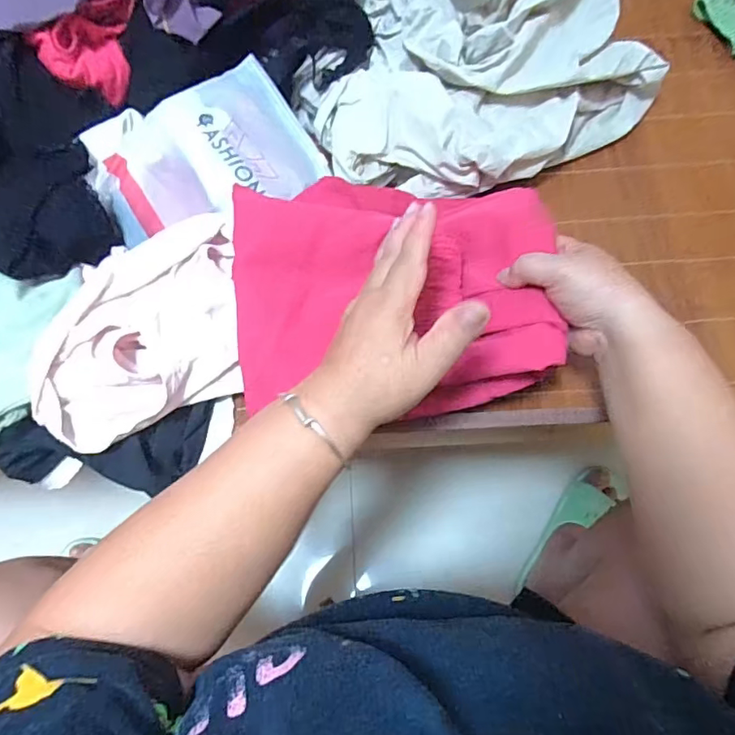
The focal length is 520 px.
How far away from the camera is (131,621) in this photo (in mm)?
261

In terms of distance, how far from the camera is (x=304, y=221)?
41.8cm

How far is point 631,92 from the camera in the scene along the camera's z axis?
543 millimetres

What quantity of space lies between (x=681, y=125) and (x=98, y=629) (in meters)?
0.677

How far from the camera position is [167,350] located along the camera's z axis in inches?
15.99

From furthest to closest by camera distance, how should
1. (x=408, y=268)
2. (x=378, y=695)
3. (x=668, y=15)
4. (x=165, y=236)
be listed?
(x=668, y=15), (x=165, y=236), (x=408, y=268), (x=378, y=695)

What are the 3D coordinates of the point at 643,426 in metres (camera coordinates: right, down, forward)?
(0.178, 0.038, 0.333)

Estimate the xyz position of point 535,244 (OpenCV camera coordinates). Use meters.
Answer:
(0.133, -0.098, 0.411)

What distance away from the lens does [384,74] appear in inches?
19.61

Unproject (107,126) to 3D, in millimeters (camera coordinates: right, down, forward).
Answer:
(-249, -231, 495)

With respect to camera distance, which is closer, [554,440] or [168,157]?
[168,157]

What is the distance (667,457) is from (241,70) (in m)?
0.505

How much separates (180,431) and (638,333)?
1.161 ft

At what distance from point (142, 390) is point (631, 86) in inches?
22.17

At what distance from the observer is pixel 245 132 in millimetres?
478

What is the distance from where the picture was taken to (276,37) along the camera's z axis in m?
0.527

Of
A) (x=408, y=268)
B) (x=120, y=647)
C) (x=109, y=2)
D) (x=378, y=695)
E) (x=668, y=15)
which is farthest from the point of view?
(x=668, y=15)

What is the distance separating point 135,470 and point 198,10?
0.437m

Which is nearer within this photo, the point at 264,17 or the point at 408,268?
the point at 408,268

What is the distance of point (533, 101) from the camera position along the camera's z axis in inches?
19.85

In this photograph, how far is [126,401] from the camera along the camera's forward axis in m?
0.407

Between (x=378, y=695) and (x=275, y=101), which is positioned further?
(x=275, y=101)

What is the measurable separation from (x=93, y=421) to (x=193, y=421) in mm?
76
